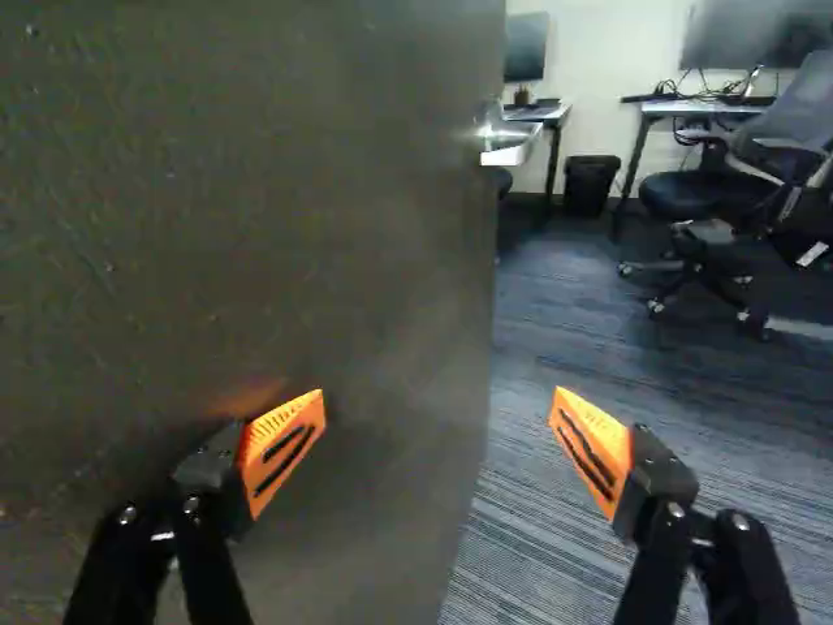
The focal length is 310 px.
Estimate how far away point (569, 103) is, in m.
2.169
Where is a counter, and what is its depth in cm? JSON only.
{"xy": [702, 108], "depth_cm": 162.5}
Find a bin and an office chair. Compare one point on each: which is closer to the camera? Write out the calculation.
Bin: pixel (591, 181), depth ≈ 224.4 cm
Office chair: pixel (691, 195), depth ≈ 129.4 cm
Compare the depths: 129.4 < 224.4
Closer to the camera: office chair
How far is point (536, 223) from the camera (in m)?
2.404
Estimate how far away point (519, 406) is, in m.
1.216
